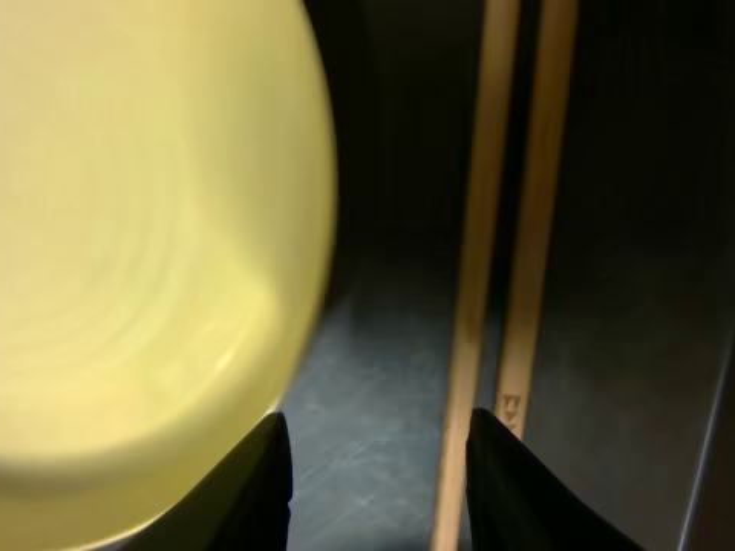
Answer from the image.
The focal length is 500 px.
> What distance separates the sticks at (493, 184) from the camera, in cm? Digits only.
11.5
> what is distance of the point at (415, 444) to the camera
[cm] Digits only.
13.0
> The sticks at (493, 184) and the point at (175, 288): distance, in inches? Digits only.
3.2
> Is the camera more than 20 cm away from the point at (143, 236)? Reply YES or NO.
NO
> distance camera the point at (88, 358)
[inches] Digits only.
5.2
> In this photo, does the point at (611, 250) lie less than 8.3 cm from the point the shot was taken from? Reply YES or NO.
NO
